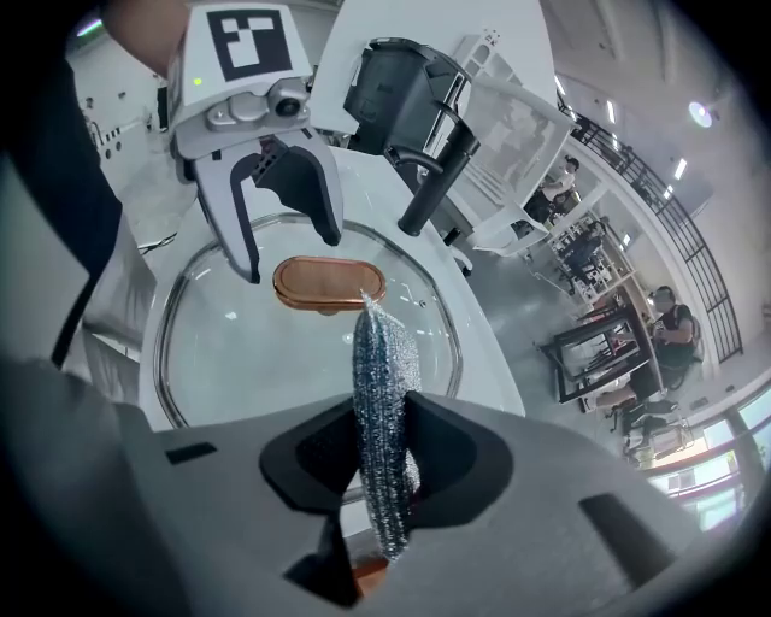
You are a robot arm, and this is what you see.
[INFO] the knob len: 7.3 cm.
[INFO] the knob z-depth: 11.1 cm.
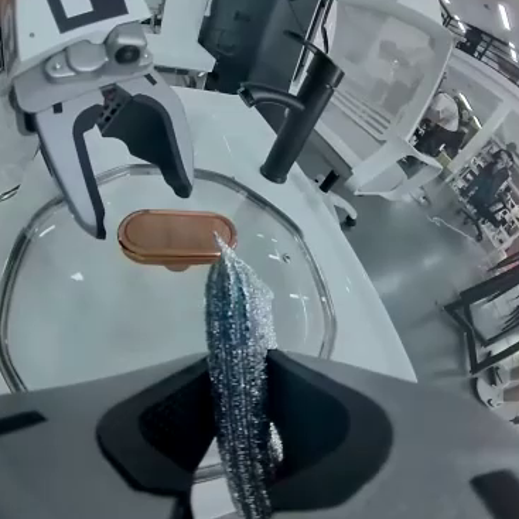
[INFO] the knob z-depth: 12.5 cm.
